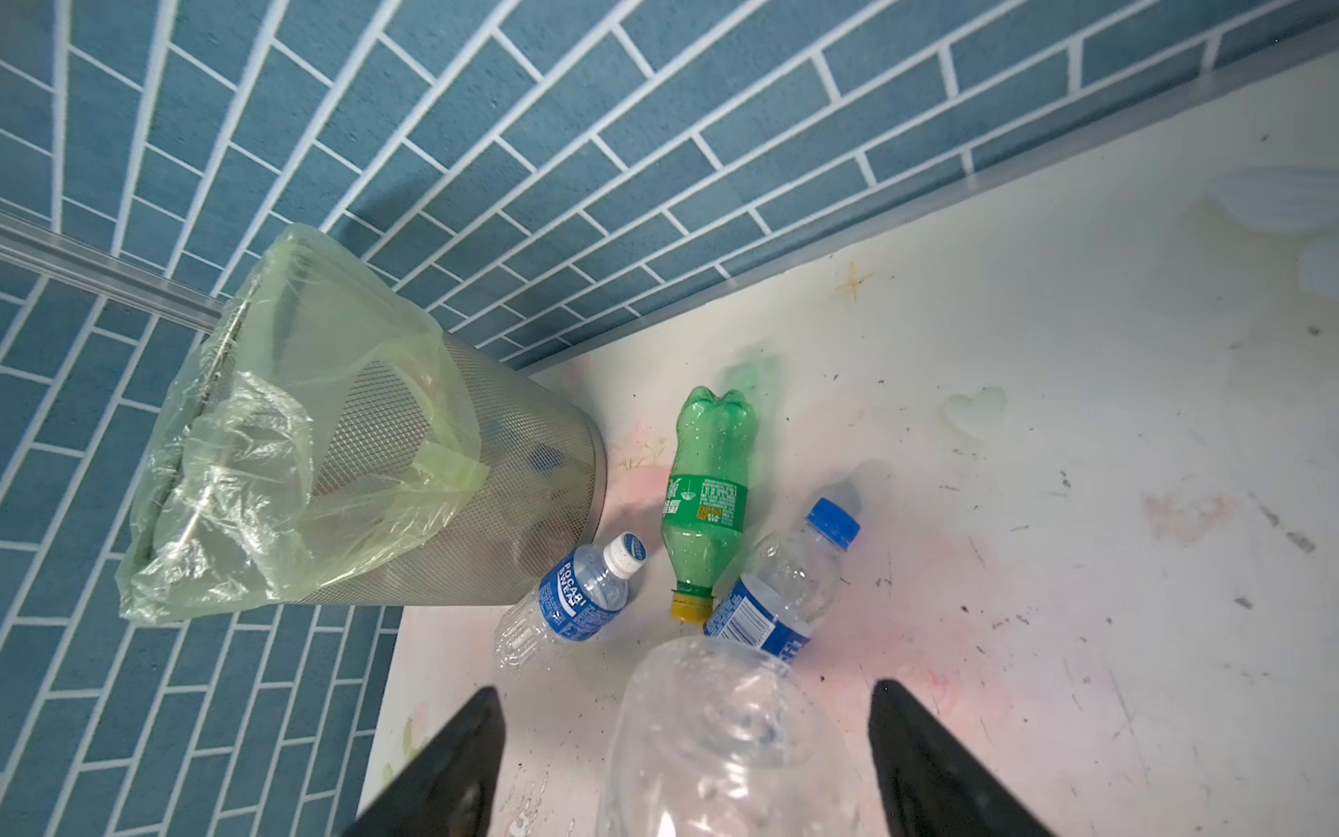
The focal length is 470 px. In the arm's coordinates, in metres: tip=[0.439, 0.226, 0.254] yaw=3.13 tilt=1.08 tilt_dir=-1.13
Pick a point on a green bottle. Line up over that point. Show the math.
Green bottle: at (706, 493)
Where the gripper would land: (944, 689)
Offset right in the image ≈ -0.114 m
Offset up in the image ≈ 0.116 m
Image right, in the arm's axes = (cos(yaw), sin(yaw)) = (cos(3.13), sin(3.13)) = (-1.000, 0.012)
Image up, in the arm's axes = (-sin(yaw), cos(yaw)) = (-0.012, -1.000)
Move = offset right * image right + offset up * image up = -0.114 * (-1.000, 0.012) + 0.116 * (-0.012, -1.000) = (0.113, -0.117) m
New position = tip + move = (0.439, 0.226) + (0.113, -0.117) = (0.552, 0.109) m
Distance to move = sqrt(0.113^2 + (-0.117)^2) = 0.163 m
Lined up before the move (within 0.02 m)? 0.163 >= 0.02, so no
